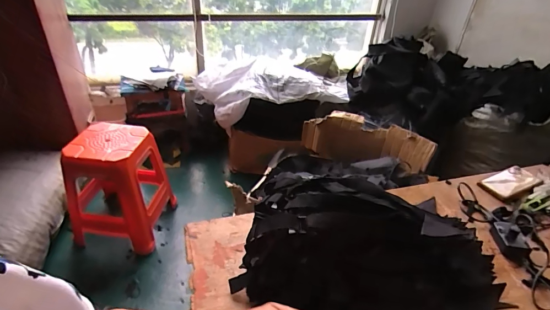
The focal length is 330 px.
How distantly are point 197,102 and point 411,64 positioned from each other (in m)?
1.14

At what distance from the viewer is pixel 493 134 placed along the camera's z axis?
4.633 ft

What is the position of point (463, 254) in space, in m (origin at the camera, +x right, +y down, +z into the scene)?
(0.280, 0.147, 0.488)

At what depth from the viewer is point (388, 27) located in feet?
7.62

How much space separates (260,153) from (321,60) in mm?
802

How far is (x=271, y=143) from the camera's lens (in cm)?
163.9

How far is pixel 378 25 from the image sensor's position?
2.12m

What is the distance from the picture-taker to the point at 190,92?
74.29 inches

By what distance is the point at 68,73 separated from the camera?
167.0 centimetres

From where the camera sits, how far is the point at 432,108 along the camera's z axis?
1474 millimetres

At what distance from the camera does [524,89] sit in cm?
137.3

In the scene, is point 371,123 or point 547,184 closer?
point 547,184

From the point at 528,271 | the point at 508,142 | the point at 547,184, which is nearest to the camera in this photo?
the point at 528,271

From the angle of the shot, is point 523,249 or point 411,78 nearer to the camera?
point 523,249

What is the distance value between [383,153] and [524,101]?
0.64 meters

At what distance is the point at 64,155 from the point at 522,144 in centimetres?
182.9

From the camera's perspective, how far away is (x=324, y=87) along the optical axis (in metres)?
1.71

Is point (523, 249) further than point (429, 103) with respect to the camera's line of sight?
No

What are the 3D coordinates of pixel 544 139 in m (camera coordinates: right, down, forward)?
(1.096, -0.064, 1.338)

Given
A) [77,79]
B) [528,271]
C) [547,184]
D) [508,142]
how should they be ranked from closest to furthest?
[528,271]
[547,184]
[508,142]
[77,79]

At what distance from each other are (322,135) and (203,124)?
85.7 centimetres

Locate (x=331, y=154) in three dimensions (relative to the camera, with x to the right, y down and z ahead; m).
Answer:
(0.242, -0.001, 1.411)

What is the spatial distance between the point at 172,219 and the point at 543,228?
4.471ft
